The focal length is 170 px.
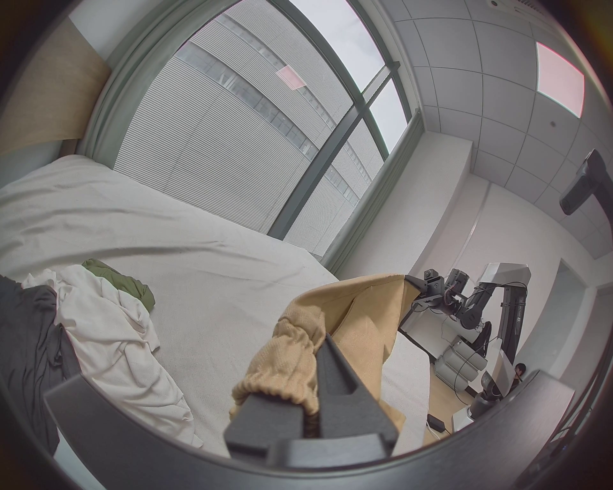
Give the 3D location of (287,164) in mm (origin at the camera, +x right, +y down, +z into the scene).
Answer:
(-160, -693, 1328)

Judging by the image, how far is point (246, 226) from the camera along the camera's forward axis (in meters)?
1.25

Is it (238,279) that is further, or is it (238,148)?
(238,148)

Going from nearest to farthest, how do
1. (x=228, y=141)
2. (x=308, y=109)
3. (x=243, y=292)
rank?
(x=243, y=292)
(x=228, y=141)
(x=308, y=109)

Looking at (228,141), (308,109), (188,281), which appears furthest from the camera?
(308,109)

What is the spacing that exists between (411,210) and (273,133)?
184.3 centimetres

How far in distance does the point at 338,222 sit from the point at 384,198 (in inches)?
30.75

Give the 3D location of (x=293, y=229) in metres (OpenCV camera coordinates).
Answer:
(-0.120, -0.161, 1.611)

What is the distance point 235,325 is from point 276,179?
124.0cm

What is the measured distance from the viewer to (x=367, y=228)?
2154mm

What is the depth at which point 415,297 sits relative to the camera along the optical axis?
34.1cm

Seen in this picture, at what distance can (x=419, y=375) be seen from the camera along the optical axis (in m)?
0.55

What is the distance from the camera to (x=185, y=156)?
32.92 inches

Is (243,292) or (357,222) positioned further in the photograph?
(357,222)

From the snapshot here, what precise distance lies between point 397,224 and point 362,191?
631 mm

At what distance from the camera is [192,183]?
3.098ft

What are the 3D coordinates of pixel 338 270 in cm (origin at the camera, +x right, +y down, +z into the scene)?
(44.9, 34.5, 221.6)

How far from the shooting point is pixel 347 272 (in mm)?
2203

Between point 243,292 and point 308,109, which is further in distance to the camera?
point 308,109

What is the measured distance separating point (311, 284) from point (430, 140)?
109.24 inches

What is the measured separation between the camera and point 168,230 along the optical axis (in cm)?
49.0

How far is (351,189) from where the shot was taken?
1826mm

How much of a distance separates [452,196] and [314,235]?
1863 mm
